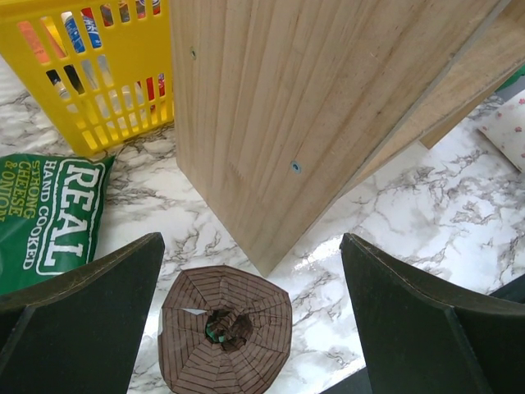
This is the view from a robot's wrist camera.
yellow basket visible = true
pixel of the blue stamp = not in frame
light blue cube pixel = no light blue cube in view
